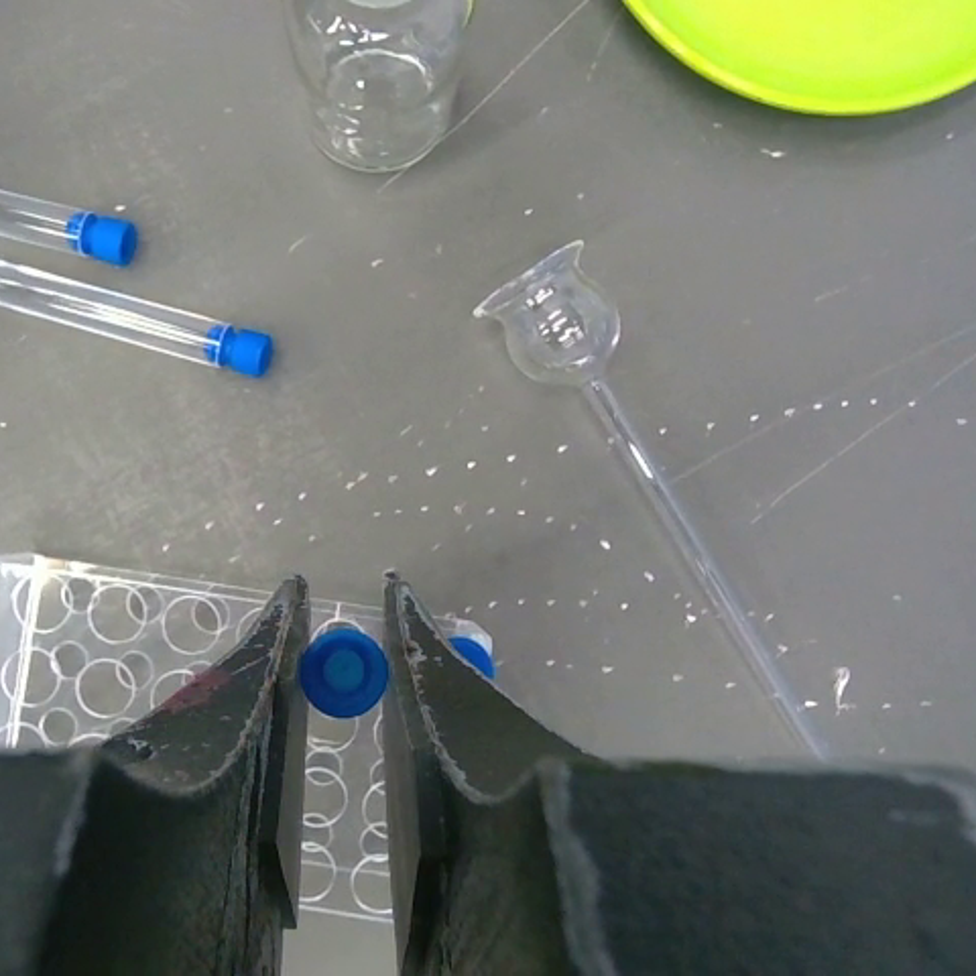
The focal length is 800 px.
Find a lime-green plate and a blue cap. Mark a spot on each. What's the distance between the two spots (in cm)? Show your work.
Lime-green plate: at (806, 55), depth: about 23.3 cm
Blue cap: at (344, 665), depth: about 12.1 cm
Difference in the image plane: about 20.5 cm
Depth difference = 23.3 - 12.1 = 11.2 cm
Distance = sqrt(difference in the image plane^2 + depth difference^2) = sqrt(20.5^2 + 11.2^2) = 23.4 cm
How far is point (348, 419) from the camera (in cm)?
23.5
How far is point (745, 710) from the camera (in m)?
0.232
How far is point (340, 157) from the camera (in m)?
0.233
